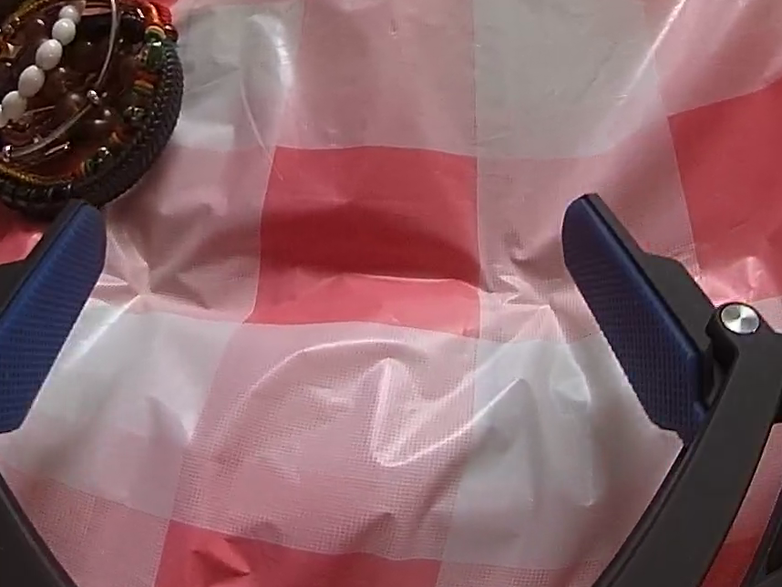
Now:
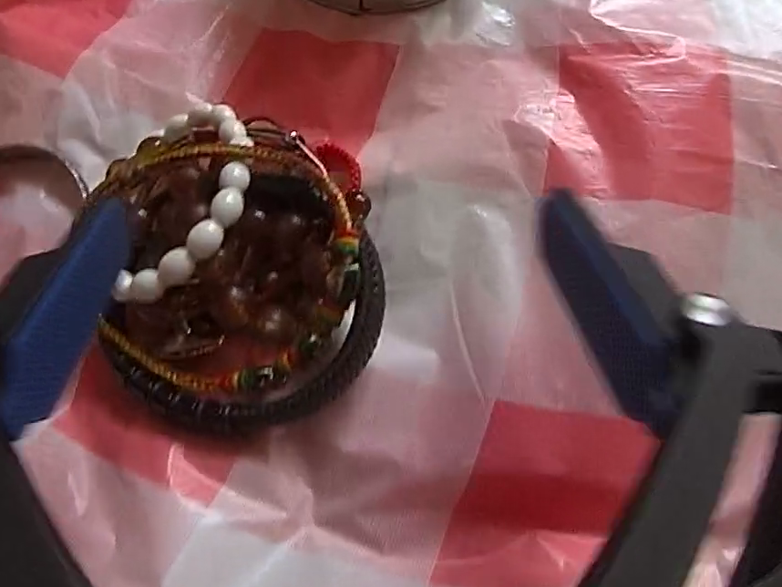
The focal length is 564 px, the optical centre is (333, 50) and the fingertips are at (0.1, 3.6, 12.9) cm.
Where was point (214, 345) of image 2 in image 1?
[62, 151]
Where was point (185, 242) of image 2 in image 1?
[34, 61]
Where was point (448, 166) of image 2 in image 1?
out of view
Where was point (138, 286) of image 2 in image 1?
out of view
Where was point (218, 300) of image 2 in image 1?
[62, 109]
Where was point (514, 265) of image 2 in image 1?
[285, 50]
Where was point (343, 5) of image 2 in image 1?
out of view
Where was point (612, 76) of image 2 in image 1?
out of view
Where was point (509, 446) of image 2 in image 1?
[291, 183]
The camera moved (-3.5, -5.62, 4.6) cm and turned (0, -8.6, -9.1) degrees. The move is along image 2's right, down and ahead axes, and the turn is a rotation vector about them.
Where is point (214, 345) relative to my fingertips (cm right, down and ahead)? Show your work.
Match in image 1: (62, 151)
Lens distortion: too large to triangulate
Estimated depth ≈ 12.9 cm
Right of the camera ≈ -3.1 cm
Down from the camera ≈ 7.6 cm
From the fingertips = (right, down, depth) - fingertips = (-3.1, 7.6, 12.9) - (0.1, 3.6, 12.9) = (-3.2, 4.0, 0.0) cm
Between the fingers? no
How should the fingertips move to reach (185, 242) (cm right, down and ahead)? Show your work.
Match in image 1: (34, 61)
Lens distortion: too large to triangulate
Estimated depth ≈ 13.6 cm
Right of the camera ≈ -3.8 cm
Down from the camera ≈ 5.0 cm
From the fingertips = (right, down, depth) - fingertips = (-3.8, 5.0, 13.6) - (0.1, 3.6, 12.9) = (-3.9, 1.4, 0.7) cm
Between the fingers? maybe
